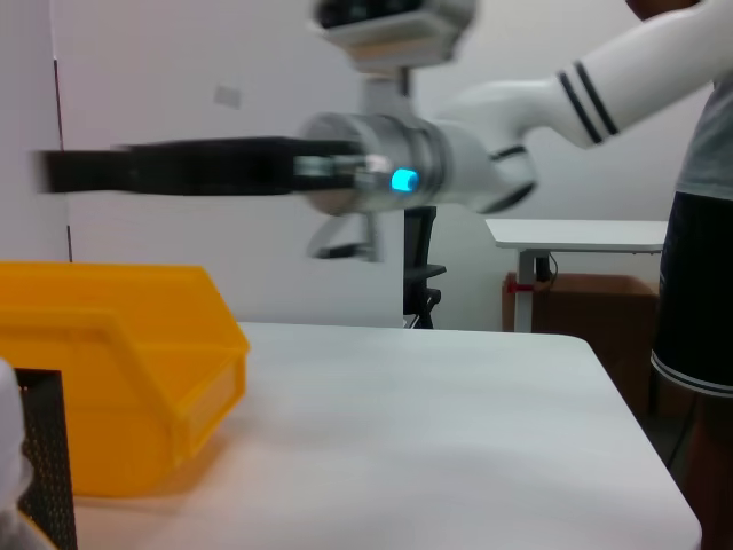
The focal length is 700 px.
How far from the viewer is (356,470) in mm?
457

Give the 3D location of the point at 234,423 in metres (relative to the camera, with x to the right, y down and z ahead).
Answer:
(-0.095, 0.111, 0.534)

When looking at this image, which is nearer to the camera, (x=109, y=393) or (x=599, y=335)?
(x=109, y=393)

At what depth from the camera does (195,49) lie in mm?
791

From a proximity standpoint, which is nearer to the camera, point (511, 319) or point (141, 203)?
point (141, 203)

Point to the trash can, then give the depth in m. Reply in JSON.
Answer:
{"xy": [127, 367], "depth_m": 0.388}

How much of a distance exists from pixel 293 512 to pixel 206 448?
0.109 m

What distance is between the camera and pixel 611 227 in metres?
2.400

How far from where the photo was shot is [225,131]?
806 mm

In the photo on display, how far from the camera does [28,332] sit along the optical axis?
395 mm

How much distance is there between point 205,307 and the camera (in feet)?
1.689

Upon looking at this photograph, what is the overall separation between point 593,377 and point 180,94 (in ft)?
1.771

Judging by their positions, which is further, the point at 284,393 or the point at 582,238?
the point at 582,238

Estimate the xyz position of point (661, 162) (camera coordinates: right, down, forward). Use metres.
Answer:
(1.131, -0.435, 2.632)

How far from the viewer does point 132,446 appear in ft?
1.324

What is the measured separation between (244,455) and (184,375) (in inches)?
3.02

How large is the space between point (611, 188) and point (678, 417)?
87.9 cm

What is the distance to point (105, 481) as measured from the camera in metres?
0.415
